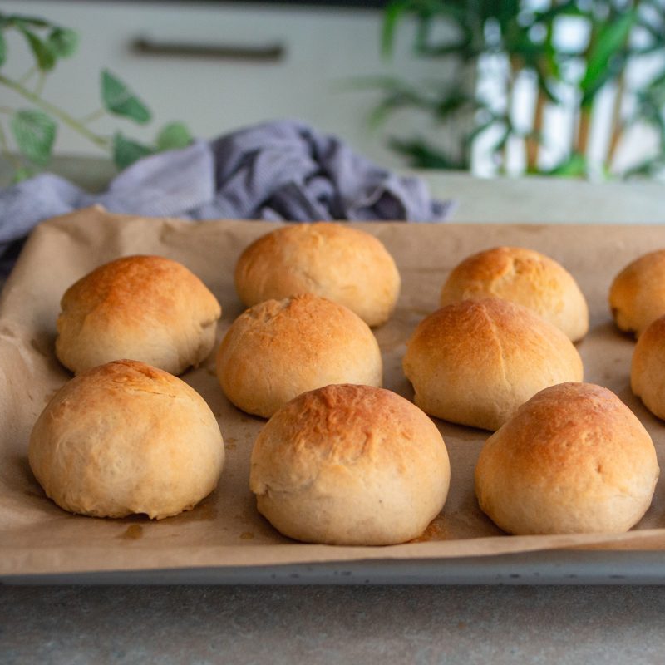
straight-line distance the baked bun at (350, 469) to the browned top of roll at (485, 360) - 0.120 m
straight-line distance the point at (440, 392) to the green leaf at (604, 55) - 0.469 m
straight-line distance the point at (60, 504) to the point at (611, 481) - 0.274 m
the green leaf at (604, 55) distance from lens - 1.178 m
